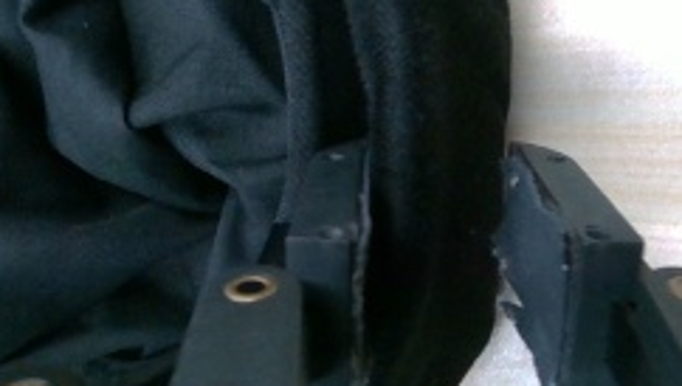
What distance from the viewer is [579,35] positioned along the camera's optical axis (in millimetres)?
127

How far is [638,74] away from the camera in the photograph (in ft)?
0.399

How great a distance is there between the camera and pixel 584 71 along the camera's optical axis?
12.8 centimetres

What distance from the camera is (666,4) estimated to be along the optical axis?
117 millimetres

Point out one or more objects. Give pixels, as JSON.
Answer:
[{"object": "hat", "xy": [71, 69]}]

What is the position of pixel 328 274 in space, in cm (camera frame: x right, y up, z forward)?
(-0.1, -1.0, 7.6)

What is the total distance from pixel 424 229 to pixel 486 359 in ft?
0.227

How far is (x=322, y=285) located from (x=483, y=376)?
9.1cm

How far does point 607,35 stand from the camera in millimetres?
124

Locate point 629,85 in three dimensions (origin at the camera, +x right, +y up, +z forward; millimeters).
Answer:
(61, 22, 123)

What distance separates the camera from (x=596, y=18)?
0.125 meters

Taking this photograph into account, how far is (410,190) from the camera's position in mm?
96

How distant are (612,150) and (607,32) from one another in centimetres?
2.5

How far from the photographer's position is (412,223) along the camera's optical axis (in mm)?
96
